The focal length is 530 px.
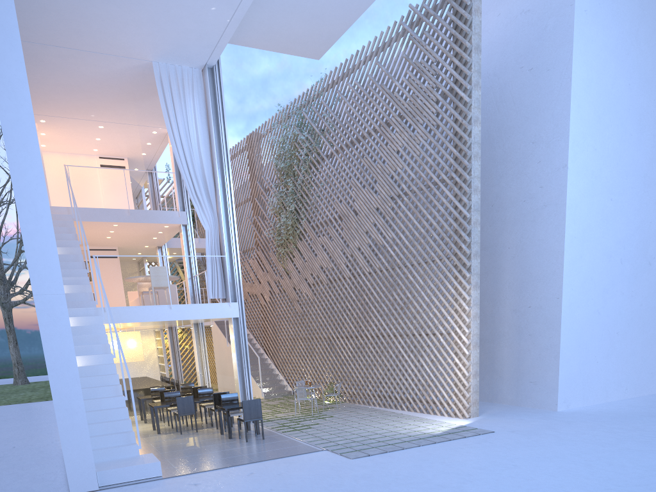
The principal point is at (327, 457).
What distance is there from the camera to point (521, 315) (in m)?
6.09

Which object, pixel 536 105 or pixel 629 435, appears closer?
pixel 629 435

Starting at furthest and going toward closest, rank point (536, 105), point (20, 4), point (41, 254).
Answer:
point (536, 105)
point (20, 4)
point (41, 254)

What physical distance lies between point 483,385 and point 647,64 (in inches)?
145

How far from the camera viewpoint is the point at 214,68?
17.8ft

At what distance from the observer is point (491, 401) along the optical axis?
6.72 metres

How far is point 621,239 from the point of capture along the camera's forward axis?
5.82 metres

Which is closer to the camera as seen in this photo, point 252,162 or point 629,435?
point 629,435

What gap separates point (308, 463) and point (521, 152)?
14.1ft

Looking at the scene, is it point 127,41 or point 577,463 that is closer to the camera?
point 577,463

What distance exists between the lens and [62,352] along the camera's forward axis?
142 inches

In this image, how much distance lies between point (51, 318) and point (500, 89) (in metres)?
5.41

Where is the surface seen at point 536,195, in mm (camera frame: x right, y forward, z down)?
(2232, 5642, -2814)

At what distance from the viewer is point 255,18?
5023 mm

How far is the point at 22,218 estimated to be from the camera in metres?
3.36

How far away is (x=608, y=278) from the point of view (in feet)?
19.2

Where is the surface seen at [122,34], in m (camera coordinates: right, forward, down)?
(-1.86, 4.77, -3.83)

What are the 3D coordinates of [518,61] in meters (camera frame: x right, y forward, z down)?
(2.01, 5.57, -4.19)

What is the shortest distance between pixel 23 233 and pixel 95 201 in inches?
211

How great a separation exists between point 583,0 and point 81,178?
666cm

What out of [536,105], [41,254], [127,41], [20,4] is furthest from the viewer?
[536,105]

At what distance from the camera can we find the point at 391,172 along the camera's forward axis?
19.5 feet

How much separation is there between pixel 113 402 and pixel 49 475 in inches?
31.7
